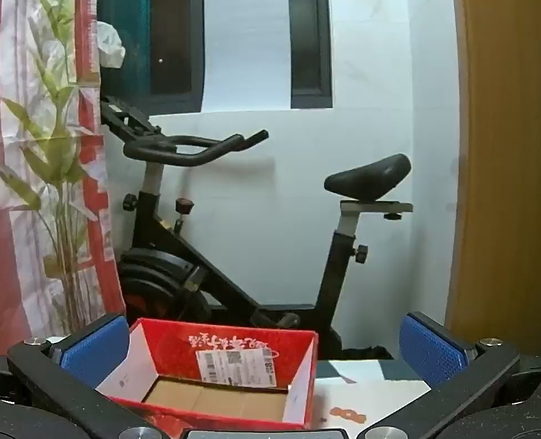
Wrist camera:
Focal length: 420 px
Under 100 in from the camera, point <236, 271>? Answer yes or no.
Yes
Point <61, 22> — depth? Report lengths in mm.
831 mm
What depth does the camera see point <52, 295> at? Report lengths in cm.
86.9 cm
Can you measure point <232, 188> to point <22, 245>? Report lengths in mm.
815 mm
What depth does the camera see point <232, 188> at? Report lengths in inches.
57.6 in
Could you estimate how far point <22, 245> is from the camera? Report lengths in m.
0.765 m
